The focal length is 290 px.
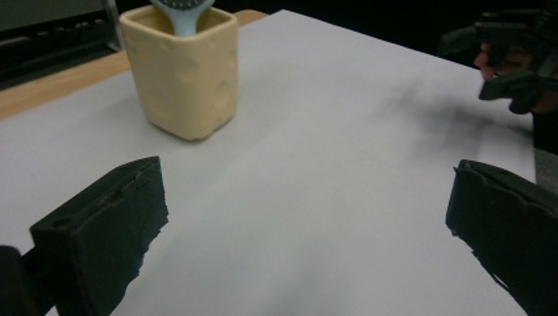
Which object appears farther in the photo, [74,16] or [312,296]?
[74,16]

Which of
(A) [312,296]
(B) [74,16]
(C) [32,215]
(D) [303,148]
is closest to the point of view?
(A) [312,296]

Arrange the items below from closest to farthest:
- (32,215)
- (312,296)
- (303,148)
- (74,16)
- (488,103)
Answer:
1. (312,296)
2. (32,215)
3. (303,148)
4. (488,103)
5. (74,16)

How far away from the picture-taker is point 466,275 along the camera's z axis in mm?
225

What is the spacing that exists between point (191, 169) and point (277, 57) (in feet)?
0.890

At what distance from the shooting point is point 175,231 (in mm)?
227

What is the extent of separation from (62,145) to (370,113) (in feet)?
1.148

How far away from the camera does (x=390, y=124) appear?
36.3 centimetres

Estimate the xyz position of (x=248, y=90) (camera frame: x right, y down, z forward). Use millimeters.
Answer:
(-42, -92, 386)

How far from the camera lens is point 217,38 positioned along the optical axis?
246 mm

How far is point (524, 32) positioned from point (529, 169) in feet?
0.499

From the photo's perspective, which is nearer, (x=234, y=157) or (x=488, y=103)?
(x=234, y=157)

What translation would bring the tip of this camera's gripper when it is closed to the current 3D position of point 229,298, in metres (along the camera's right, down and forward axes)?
(-0.043, 0.088, 0.082)

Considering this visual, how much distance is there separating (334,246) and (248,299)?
0.080 m

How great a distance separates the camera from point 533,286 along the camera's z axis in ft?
0.207

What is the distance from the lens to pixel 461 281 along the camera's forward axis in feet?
0.729

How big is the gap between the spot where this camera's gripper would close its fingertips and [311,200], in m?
0.154

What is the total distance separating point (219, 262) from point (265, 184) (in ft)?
0.278

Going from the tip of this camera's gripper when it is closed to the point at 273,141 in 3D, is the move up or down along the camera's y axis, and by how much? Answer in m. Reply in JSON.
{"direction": "up", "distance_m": 0.026}

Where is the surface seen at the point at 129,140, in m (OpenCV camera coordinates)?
(-0.155, -0.019, 0.294)

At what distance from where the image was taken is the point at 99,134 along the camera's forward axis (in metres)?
0.295

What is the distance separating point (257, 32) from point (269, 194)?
38.0 cm

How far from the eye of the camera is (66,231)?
2.12 inches

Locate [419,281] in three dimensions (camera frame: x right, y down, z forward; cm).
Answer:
(10.8, 9.4, 21.8)

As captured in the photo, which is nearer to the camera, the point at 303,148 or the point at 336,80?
the point at 303,148

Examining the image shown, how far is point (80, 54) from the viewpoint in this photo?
1639 millimetres

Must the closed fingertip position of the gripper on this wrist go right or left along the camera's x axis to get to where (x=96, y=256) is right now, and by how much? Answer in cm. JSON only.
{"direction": "left", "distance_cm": 4.9}
